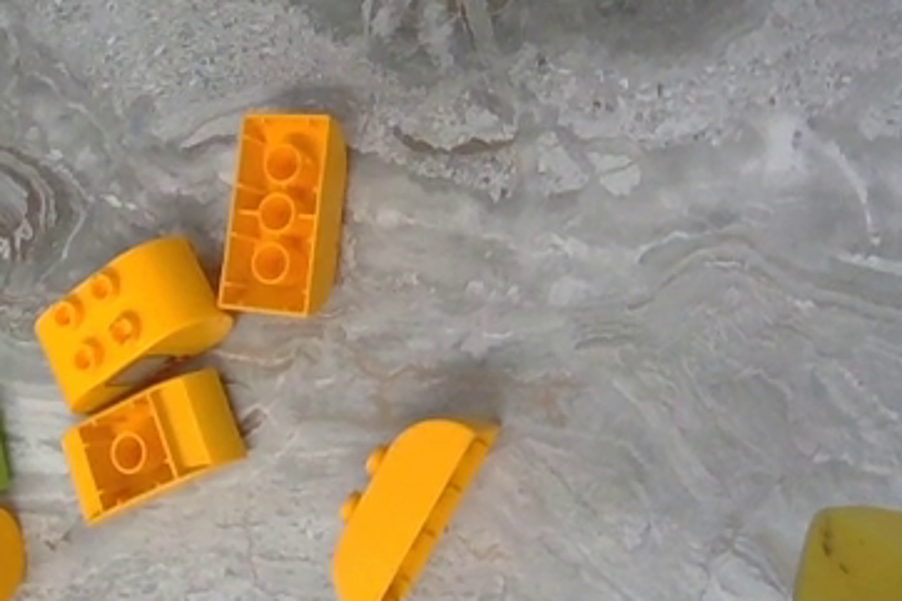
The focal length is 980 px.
Swinging the camera to the right, is the small orange lego at (145, 312) lost from view later or earlier than the middle of the current shot?
earlier

After a 90-degree clockwise rotation of the image, is the small orange lego at (145, 312) positioned above or below the curved orange lego at (399, 517)?
above

Sweeping upward from the bottom border of the picture, would the curved orange lego at (399, 517) be reached after the small orange lego at (145, 312)?
no

